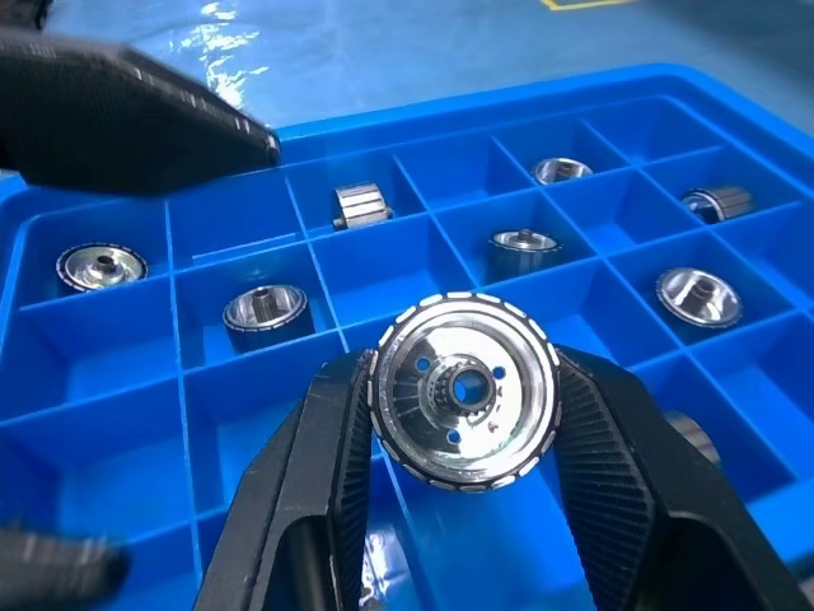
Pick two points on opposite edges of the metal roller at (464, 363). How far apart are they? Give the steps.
Real size ≈ 3.5 cm
Edge pixels: (464, 293), (464, 490)
Size in the image = 490 - 293 = 197 px
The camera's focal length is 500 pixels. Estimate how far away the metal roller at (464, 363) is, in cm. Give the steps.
Depth = focal length * real size / size in the image = 500 * 3.5 / 197 = 8.9 cm
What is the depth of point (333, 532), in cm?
6.1
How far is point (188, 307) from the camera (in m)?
0.20
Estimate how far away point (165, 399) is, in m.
0.16
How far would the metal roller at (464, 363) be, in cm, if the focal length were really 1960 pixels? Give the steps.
Depth = focal length * real size / size in the image = 1960 * 3.5 / 197 = 34.8 cm
